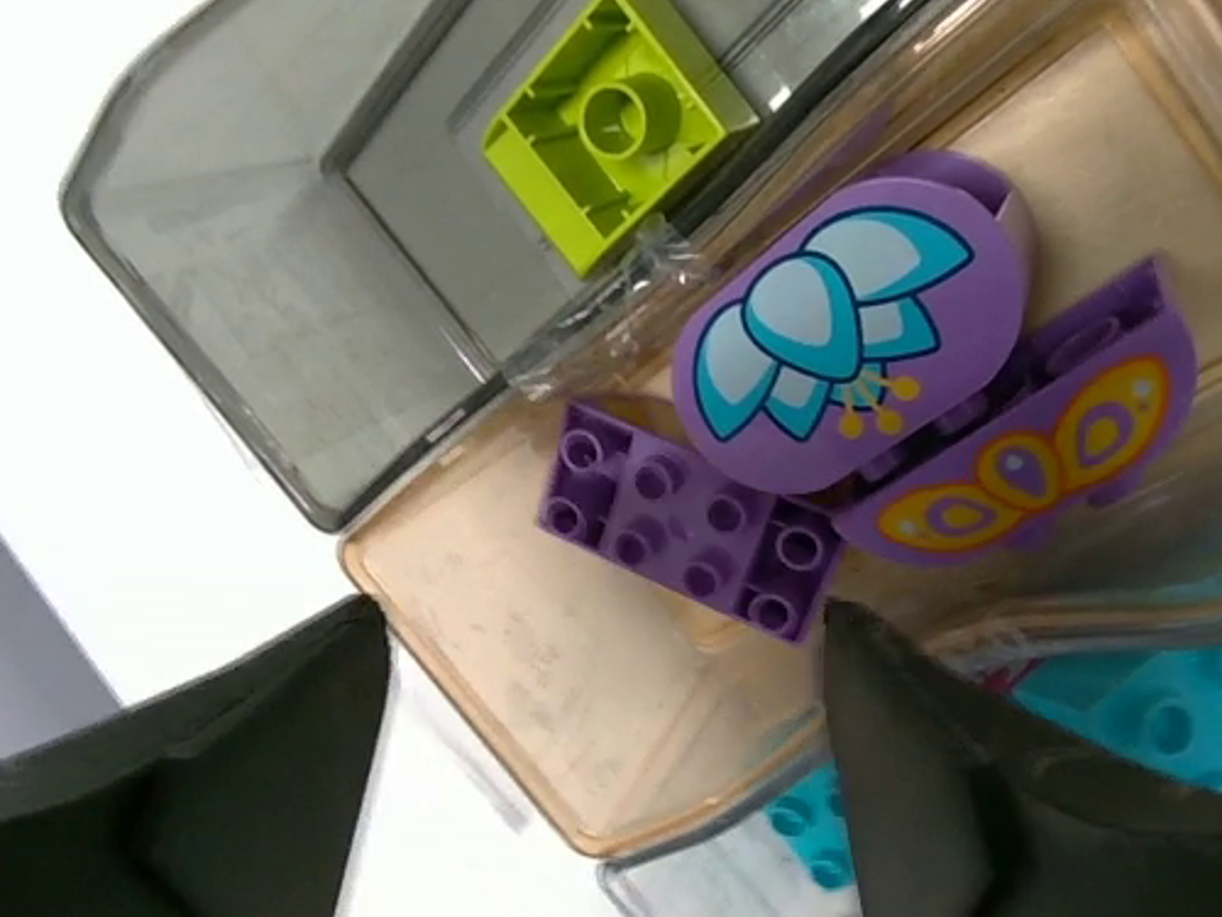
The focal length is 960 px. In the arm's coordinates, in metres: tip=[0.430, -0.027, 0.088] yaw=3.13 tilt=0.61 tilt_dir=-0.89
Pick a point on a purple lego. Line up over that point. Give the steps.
Purple lego: at (636, 497)
Spot straight below the gripper: (717, 499)
Offset right in the image ~ -0.017 m
Offset up in the image ~ -0.002 m
Image right, in the arm's axes = (cos(yaw), sin(yaw)) = (cos(3.13), sin(3.13)) = (-1.000, 0.012)
Image up, in the arm's axes = (-sin(yaw), cos(yaw)) = (-0.012, -1.000)
Move = offset right * image right + offset up * image up = -0.017 * (-1.000, 0.012) + (-0.002) * (-0.012, -1.000) = (0.017, 0.002) m
Goal = tip + move = (0.430, -0.027) + (0.017, 0.002) = (0.447, -0.025) m
Length of the move = sqrt(0.017**2 + 0.002**2) = 0.017 m
Lined up before moving (within 0.02 m)? 0.017 < 0.02, so yes
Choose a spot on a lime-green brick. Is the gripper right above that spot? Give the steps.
Lime-green brick: at (631, 101)
Spot straight below the gripper: (717, 499)
Offset right in the image ~ -0.019 m
Offset up in the image ~ 0.073 m
Image right, in the arm's axes = (cos(yaw), sin(yaw)) = (cos(3.13), sin(3.13)) = (-1.000, 0.012)
Image up, in the arm's axes = (-sin(yaw), cos(yaw)) = (-0.012, -1.000)
Move = offset right * image right + offset up * image up = -0.019 * (-1.000, 0.012) + 0.073 * (-0.012, -1.000) = (0.018, -0.073) m
Goal = tip + move = (0.430, -0.027) + (0.018, -0.073) = (0.448, -0.100) m
Length of the move = sqrt(0.018**2 + (-0.073)**2) = 0.075 m
Lined up (within 0.02 m)? 0.075 >= 0.02, so no
